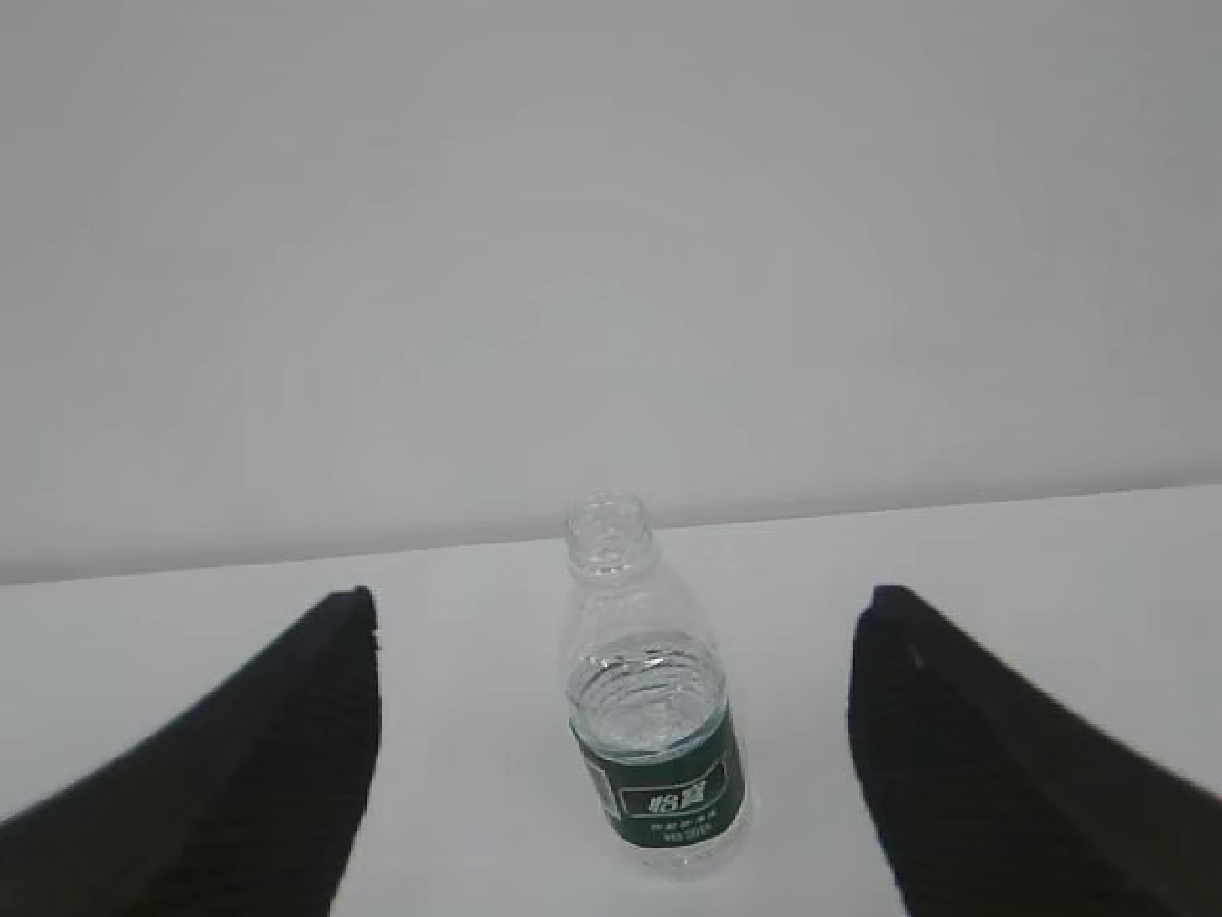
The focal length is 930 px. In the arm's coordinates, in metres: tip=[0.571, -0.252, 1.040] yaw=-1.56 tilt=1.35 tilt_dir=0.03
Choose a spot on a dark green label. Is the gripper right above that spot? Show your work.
Dark green label: pixel (673, 803)
Spot straight below the gripper: below the picture
Error right in the picture ≈ 0.001 m
Error up in the picture ≈ 0.116 m
Picture right, in the arm's axes = (cos(yaw), sin(yaw)) = (cos(-1.56), sin(-1.56)) = (0.011, -1.000)
Picture up, in the arm's axes = (-sin(yaw), cos(yaw)) = (1.000, 0.011)
Move = error right × picture right + error up × picture up = 0.001 × (0.011, -1.000) + 0.116 × (1.000, 0.011) = (0.116, 0.000) m
New position = tip + move = (0.571, -0.252) + (0.116, 0.000) = (0.687, -0.252) m
Length of the move = √(0.116² + 0.000²) = 0.116 m
Lined up (within 0.02 m)? 0.116 ≥ 0.02, so no
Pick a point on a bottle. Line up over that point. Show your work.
Bottle: pixel (652, 721)
Spot straight below the gripper: below the picture
Error right in the picture ≈ -0.003 m
Error up in the picture ≈ 0.125 m
Picture right, in the arm's axes = (cos(yaw), sin(yaw)) = (cos(-1.56), sin(-1.56)) = (0.011, -1.000)
Picture up, in the arm's axes = (-sin(yaw), cos(yaw)) = (1.000, 0.011)
Move = error right × picture right + error up × picture up = -0.003 × (0.011, -1.000) + 0.125 × (1.000, 0.011) = (0.125, 0.004) m
New position = tip + move = (0.571, -0.252) + (0.125, 0.004) = (0.696, -0.248) m
Length of the move = √(0.125² + 0.004²) = 0.125 m
Lined up before moving (within 0.02 m)? 0.125 ≥ 0.02, so no
